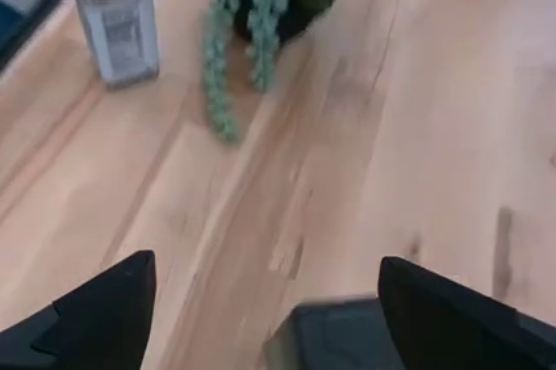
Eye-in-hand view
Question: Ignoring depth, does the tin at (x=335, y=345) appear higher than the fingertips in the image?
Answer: no

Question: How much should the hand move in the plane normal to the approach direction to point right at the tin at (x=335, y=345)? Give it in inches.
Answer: 1.1 to the right; 2.0 down

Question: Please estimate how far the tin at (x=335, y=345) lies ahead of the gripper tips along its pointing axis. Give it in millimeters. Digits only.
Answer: 33

